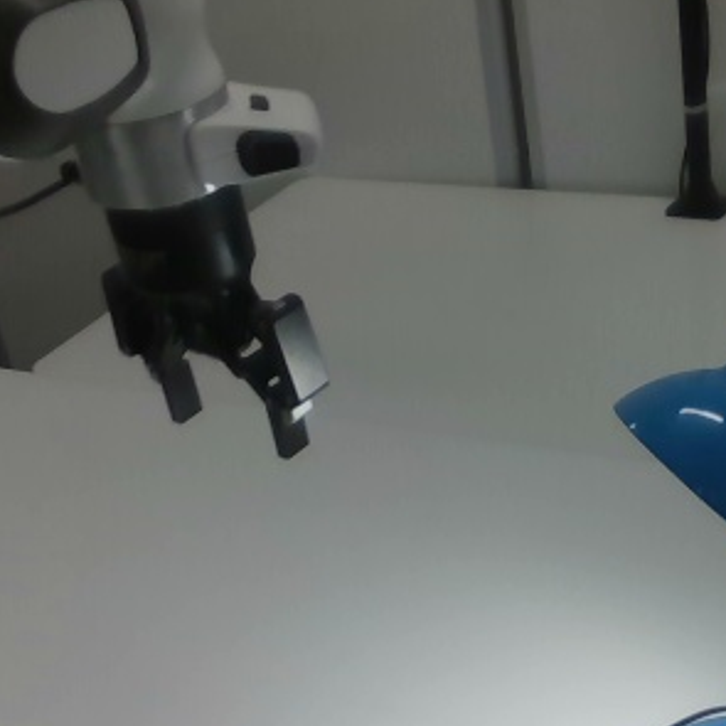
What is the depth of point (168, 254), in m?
0.805
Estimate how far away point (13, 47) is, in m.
0.658
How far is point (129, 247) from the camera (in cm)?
81.1
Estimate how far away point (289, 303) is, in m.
0.827
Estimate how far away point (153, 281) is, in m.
0.818
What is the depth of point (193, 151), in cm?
77.2
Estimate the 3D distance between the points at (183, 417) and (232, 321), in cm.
12.0
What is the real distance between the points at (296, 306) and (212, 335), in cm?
5.4
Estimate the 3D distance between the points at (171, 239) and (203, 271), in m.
0.025
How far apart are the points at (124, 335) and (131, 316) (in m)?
0.016
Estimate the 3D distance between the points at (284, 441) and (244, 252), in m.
0.115
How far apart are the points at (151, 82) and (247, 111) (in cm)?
5.5
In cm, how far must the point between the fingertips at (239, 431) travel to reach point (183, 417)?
4.4
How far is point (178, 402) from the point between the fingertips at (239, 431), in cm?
4.6
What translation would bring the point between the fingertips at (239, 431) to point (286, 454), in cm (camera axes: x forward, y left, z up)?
-3.4, -3.3, -1.5
